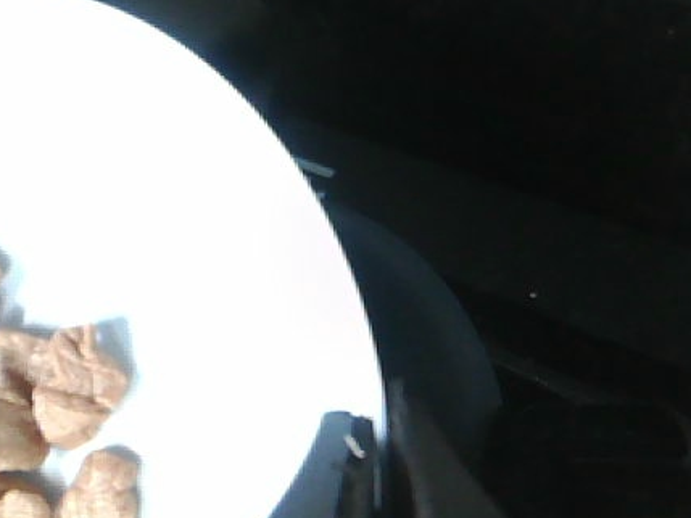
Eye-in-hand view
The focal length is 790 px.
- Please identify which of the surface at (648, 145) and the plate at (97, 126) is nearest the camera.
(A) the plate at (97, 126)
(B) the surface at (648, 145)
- A
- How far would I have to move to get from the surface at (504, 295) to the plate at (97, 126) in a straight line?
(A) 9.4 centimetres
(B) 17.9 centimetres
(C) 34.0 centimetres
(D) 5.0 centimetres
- A
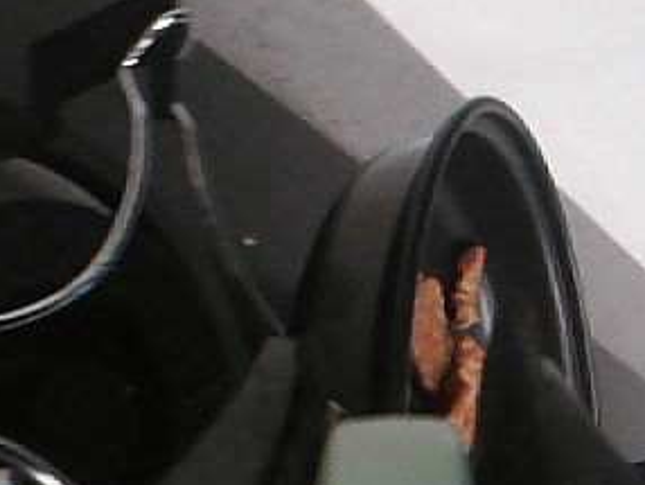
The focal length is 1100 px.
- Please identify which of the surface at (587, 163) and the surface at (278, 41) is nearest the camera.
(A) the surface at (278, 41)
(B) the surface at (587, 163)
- A
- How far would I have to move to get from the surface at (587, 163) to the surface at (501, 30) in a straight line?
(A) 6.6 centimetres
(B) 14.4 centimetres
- B
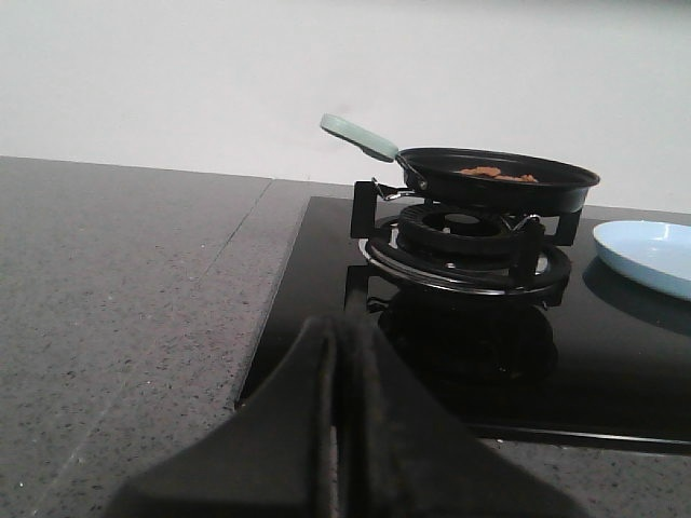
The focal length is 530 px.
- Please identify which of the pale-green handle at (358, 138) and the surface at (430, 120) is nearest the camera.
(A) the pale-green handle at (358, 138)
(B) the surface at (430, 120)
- A
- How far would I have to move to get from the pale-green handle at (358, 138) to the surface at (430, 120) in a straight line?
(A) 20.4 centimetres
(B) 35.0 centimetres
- B
